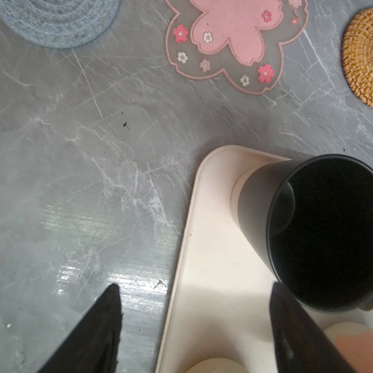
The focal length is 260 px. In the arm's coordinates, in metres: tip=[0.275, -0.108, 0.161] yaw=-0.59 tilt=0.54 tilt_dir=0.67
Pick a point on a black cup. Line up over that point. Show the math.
Black cup: at (331, 229)
Where the gripper would land: (165, 218)
Offset right in the image ≈ 0.133 m
Offset up in the image ≈ -0.004 m
Image right, in the arm's axes = (cos(yaw), sin(yaw)) = (cos(-0.59), sin(-0.59)) = (0.831, -0.556)
Image up, in the arm's axes = (-sin(yaw), cos(yaw)) = (0.556, 0.831)
Move = offset right × image right + offset up × image up = 0.133 × (0.831, -0.556) + (-0.004) × (0.556, 0.831) = (0.108, -0.077) m
New position = tip + move = (0.275, -0.108) + (0.108, -0.077) = (0.383, -0.185) m
Length of the move = √(0.108² + (-0.077)²) = 0.133 m
Already lined up (within 0.02 m)? 0.133 ≥ 0.02, so no
